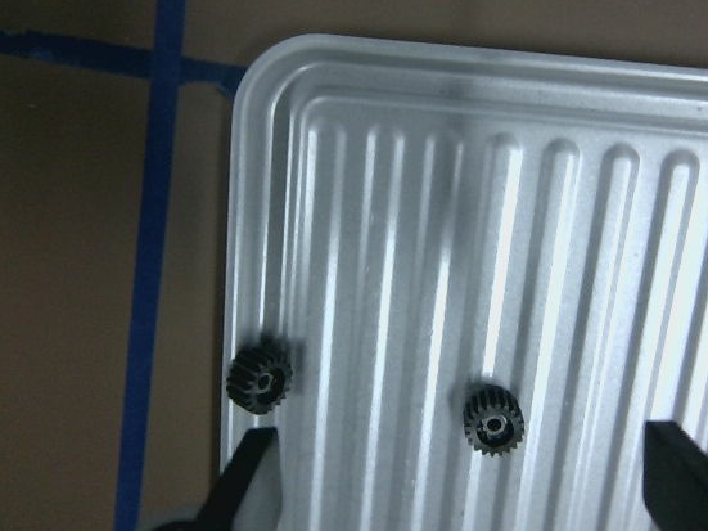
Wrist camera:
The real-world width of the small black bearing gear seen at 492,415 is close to 0.8 inches.
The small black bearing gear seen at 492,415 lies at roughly 8.5 inches from the camera.
